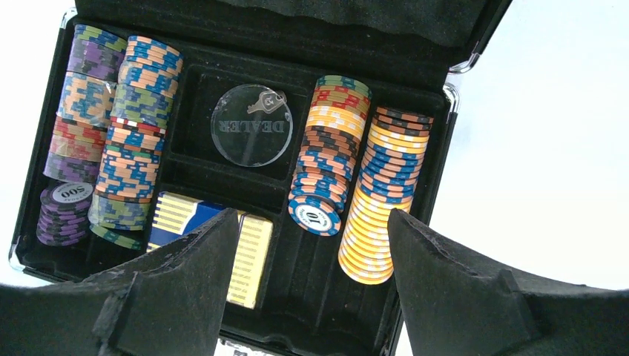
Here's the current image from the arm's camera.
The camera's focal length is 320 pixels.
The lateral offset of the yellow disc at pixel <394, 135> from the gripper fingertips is 5.1 centimetres to the right.
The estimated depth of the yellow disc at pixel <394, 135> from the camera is 20.3 centimetres.
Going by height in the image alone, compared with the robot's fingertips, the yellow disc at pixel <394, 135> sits higher.
